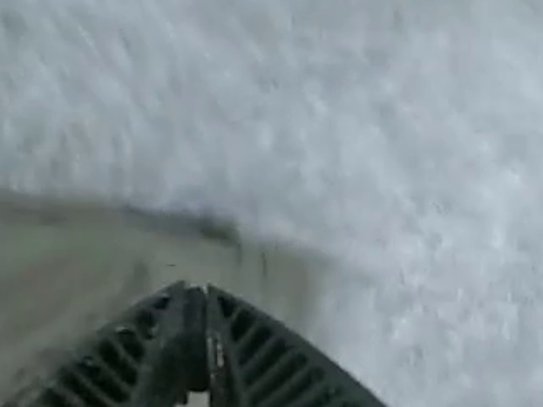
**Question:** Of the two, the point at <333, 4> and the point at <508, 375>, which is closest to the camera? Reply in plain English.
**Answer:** The point at <333, 4>, I think.

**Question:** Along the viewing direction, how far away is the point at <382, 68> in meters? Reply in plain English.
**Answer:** It's roughly 0.218 m from the lens.

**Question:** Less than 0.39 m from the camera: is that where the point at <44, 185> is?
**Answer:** Yes.

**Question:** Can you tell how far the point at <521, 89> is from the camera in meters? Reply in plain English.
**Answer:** The point at <521, 89> sits about 0.235 m away.

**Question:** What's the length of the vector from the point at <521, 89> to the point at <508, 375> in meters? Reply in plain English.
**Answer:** Approximately 0.111 m.

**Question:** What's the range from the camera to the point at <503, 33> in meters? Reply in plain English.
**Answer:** Maybe 0.227 m.

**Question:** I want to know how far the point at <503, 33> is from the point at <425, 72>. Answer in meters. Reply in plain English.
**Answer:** roughly 0.026 m

